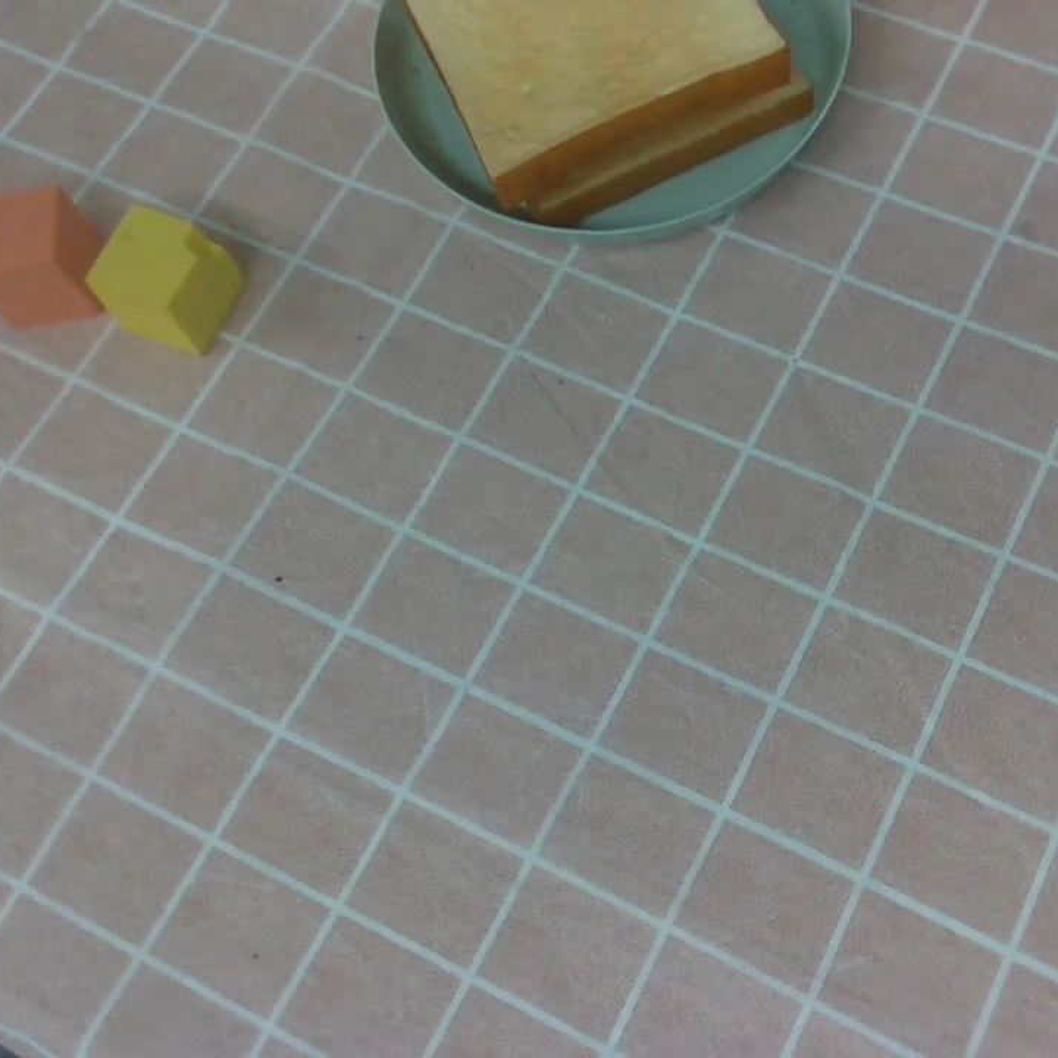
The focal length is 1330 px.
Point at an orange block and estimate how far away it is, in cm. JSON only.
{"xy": [33, 240], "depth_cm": 48.7}
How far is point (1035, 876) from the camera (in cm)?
41.5
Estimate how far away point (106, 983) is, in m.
0.42
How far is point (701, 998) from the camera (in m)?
0.41
